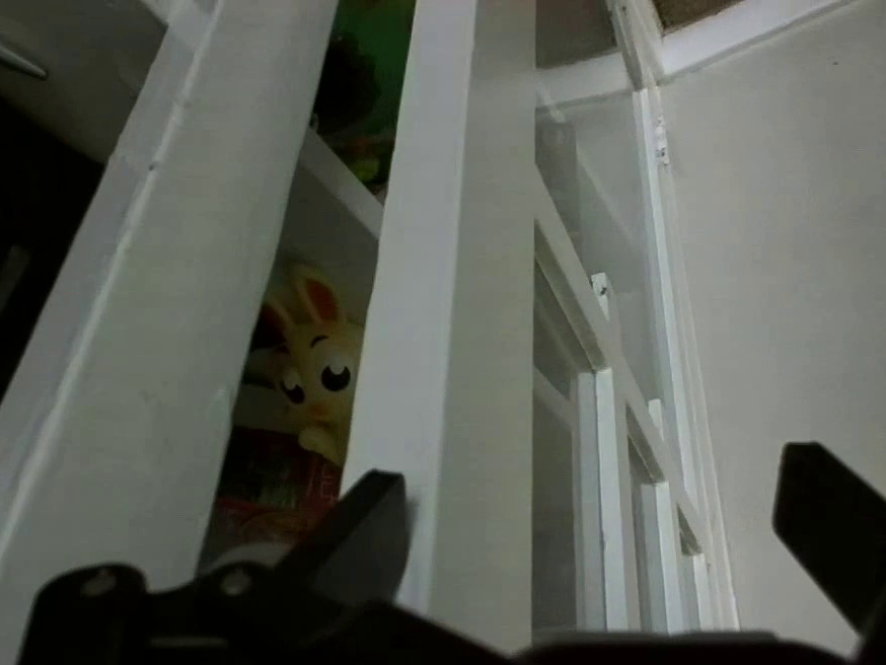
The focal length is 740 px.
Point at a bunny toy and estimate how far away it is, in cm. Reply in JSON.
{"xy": [321, 375], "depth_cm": 35.5}
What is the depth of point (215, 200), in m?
0.20
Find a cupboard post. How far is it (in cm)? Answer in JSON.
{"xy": [194, 303], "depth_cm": 18.9}
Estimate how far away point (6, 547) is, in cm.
13.7
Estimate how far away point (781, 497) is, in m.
0.16
